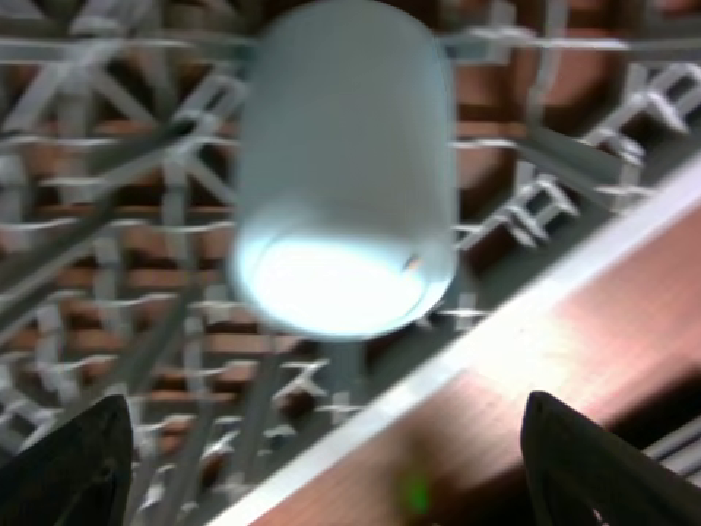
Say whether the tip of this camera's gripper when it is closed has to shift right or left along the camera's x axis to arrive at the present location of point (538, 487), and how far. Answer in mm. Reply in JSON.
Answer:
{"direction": "right", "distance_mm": 38}

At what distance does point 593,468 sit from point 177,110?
0.19m

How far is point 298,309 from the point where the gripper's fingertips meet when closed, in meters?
0.04

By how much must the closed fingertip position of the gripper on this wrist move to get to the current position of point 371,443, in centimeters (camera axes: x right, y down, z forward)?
(1.6, 7.2, 18.5)

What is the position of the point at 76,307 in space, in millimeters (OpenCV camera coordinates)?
(-142, 23, 240)

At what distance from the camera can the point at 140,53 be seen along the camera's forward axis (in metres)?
0.18

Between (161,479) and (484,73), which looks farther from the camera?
(161,479)

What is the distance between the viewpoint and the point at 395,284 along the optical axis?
11.6 cm

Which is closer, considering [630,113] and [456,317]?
[630,113]

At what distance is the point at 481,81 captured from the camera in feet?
0.63

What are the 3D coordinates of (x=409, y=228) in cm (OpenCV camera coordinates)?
(1.4, -0.8, 11.1)

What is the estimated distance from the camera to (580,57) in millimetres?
188

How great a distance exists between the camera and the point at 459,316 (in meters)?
0.22

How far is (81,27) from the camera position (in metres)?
0.18

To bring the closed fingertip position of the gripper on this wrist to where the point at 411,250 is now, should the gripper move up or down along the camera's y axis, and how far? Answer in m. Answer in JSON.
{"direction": "up", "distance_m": 0.037}

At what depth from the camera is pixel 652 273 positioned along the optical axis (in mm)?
235

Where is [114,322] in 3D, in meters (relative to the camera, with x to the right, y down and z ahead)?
(-0.116, 0.029, 0.229)

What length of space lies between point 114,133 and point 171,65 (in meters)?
0.04

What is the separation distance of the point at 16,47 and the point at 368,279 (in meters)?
0.17

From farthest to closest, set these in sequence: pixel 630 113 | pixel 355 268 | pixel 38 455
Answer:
pixel 630 113 → pixel 355 268 → pixel 38 455

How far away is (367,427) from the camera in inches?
9.48

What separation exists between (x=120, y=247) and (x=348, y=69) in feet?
0.51

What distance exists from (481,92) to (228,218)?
0.12 m

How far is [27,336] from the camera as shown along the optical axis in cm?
24.4

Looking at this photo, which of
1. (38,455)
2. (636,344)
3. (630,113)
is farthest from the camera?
(636,344)

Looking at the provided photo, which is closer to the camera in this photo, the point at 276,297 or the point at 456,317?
the point at 276,297

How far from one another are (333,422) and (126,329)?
0.12 meters
